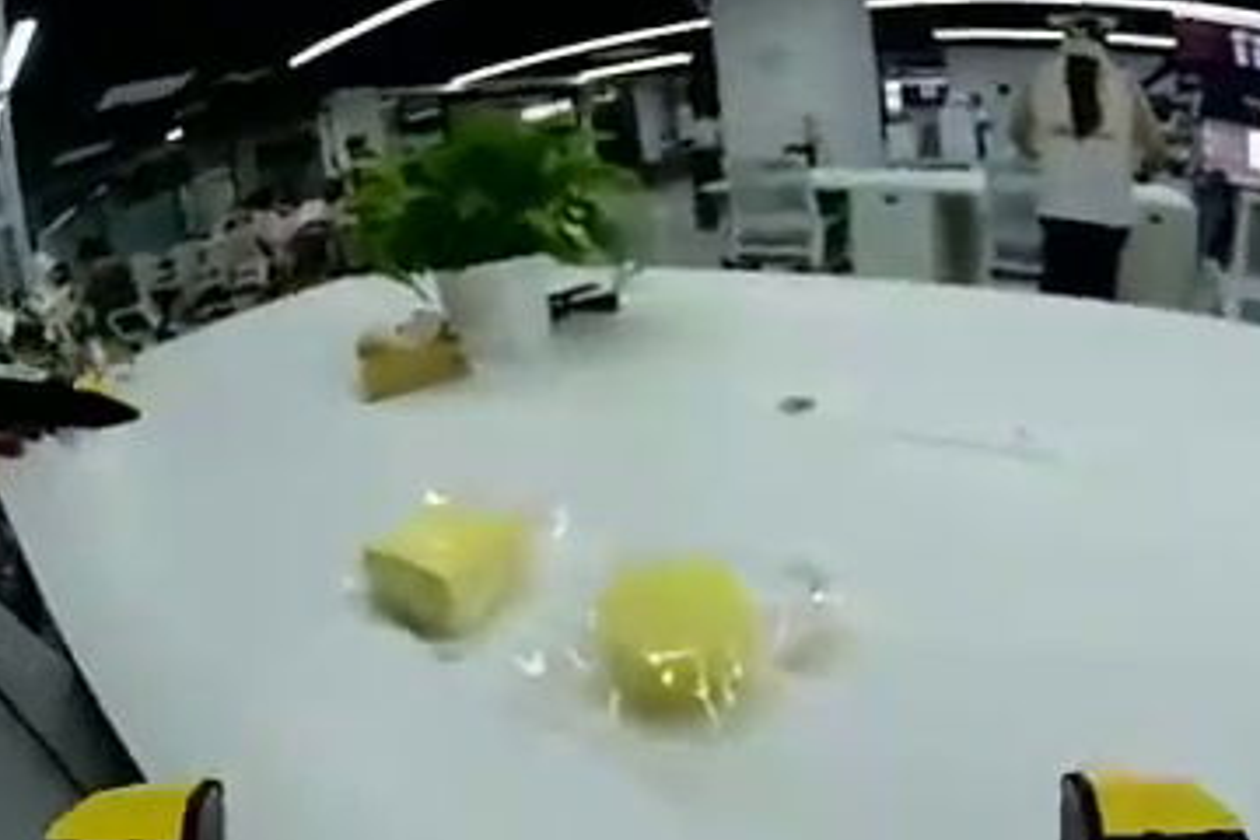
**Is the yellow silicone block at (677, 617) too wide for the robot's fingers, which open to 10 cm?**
no

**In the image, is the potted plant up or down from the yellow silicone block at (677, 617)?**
up

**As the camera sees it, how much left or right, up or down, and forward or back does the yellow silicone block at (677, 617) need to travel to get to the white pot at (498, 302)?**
19.3 cm left, 27.4 cm up and 55.1 cm forward

